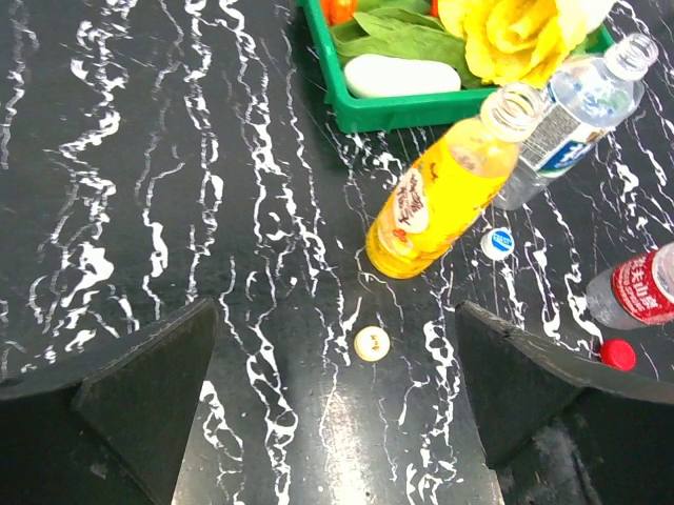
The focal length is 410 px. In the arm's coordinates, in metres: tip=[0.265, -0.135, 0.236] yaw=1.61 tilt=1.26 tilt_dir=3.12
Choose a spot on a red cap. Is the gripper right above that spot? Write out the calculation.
Red cap: pixel (616, 352)
Spot straight below the gripper: (286, 375)
Error right in the picture ~ 0.327 m
Error up in the picture ~ 0.027 m
Picture right, in the arm's axes = (cos(yaw), sin(yaw)) = (cos(1.61), sin(1.61)) = (-0.039, 0.999)
Picture up, in the arm's axes = (-sin(yaw), cos(yaw)) = (-0.999, -0.039)
Move = error right * picture right + error up * picture up = 0.327 * (-0.039, 0.999) + 0.027 * (-0.999, -0.039) = (-0.040, 0.326) m
Goal = tip + move = (0.265, -0.135) + (-0.040, 0.326) = (0.225, 0.191) m
Distance to move = sqrt((-0.040)**2 + 0.326**2) = 0.328 m
Lined up (within 0.02 m)? 0.328 >= 0.02, so no
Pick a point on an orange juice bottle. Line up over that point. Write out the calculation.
Orange juice bottle: pixel (440, 195)
Spot straight below the gripper: (286, 375)
Error right in the picture ~ 0.085 m
Error up in the picture ~ 0.103 m
Picture right, in the arm's axes = (cos(yaw), sin(yaw)) = (cos(1.61), sin(1.61)) = (-0.039, 0.999)
Picture up, in the arm's axes = (-sin(yaw), cos(yaw)) = (-0.999, -0.039)
Move = error right * picture right + error up * picture up = 0.085 * (-0.039, 0.999) + 0.103 * (-0.999, -0.039) = (-0.106, 0.081) m
Goal = tip + move = (0.265, -0.135) + (-0.106, 0.081) = (0.159, -0.054) m
Distance to move = sqrt((-0.106)**2 + 0.081**2) = 0.133 m
Lined up before moving (within 0.02 m)? 0.133 >= 0.02, so no
